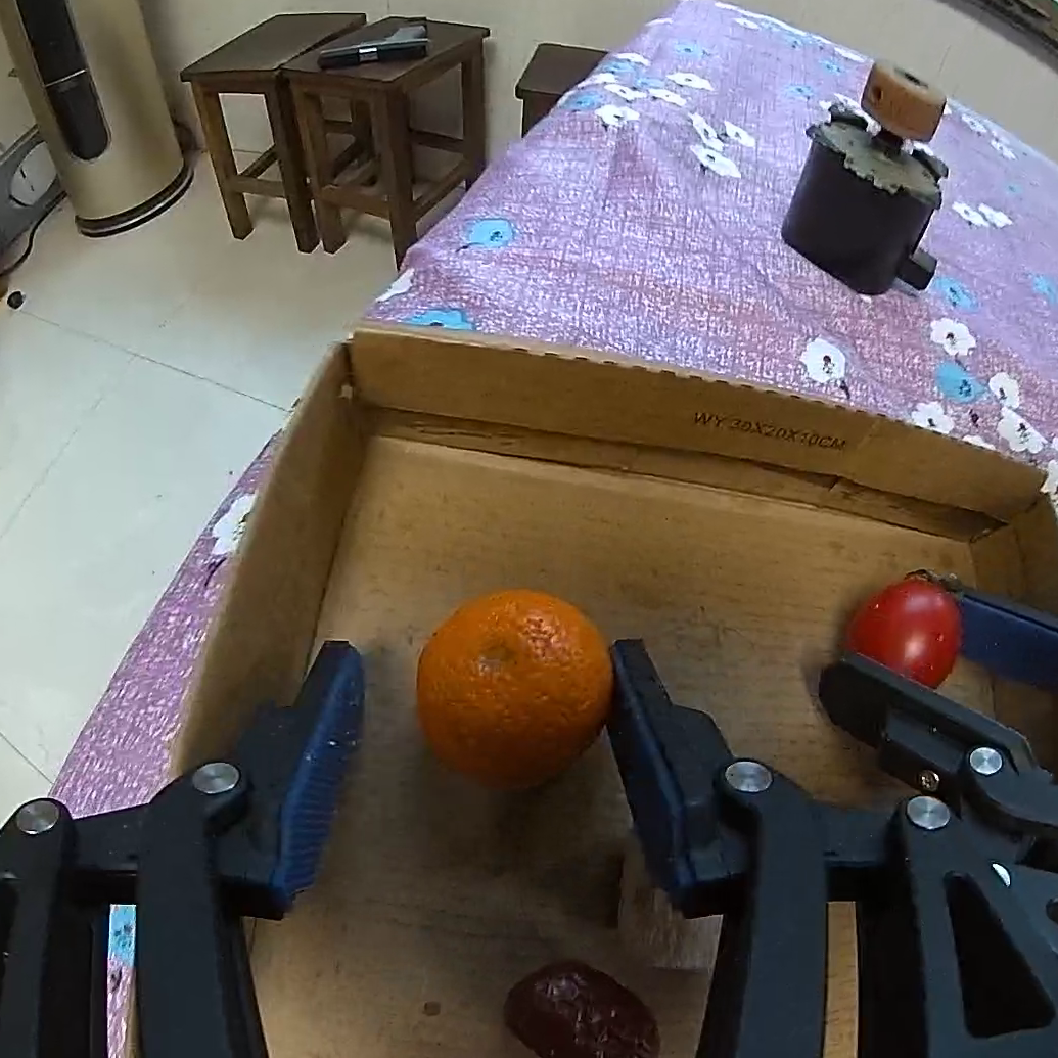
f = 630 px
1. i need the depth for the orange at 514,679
approximately 10.2 cm
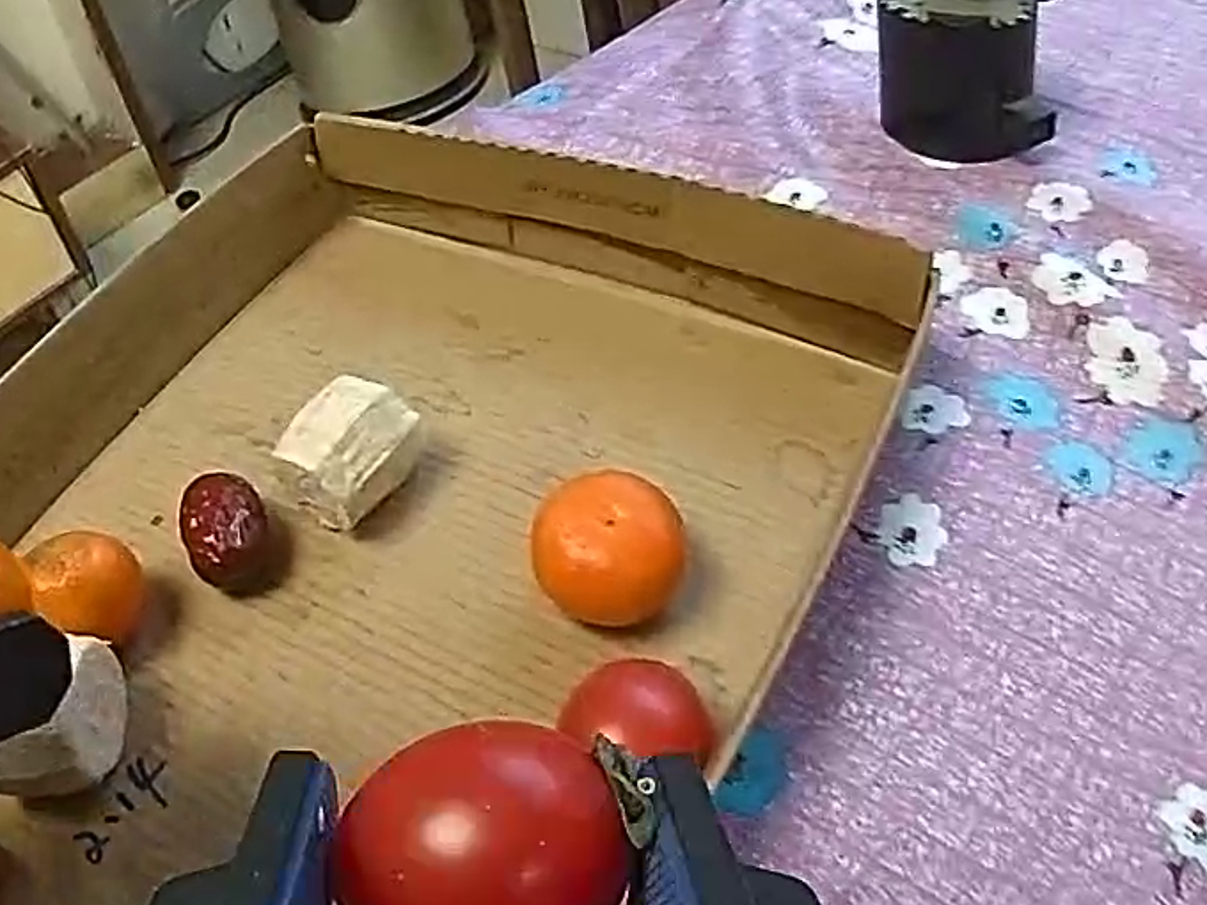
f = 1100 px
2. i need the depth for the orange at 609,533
approximately 22.5 cm
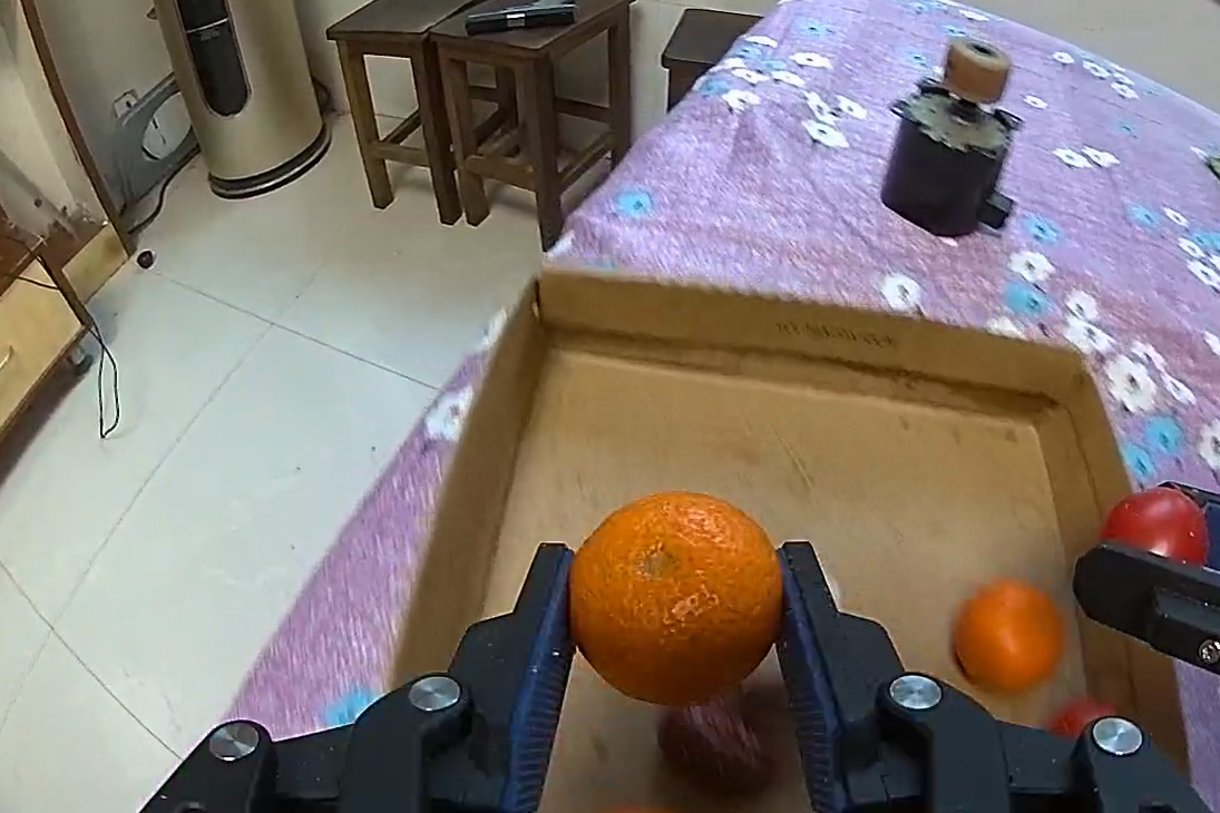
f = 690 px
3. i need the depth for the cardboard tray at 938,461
approximately 23.0 cm
